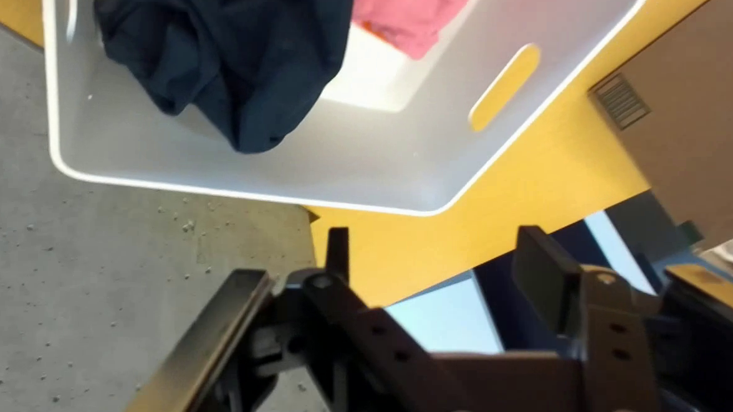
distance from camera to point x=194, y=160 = 41 cm
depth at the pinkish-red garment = 39 cm
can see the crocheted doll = no
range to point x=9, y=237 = 33 cm
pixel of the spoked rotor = spoked rotor not visible
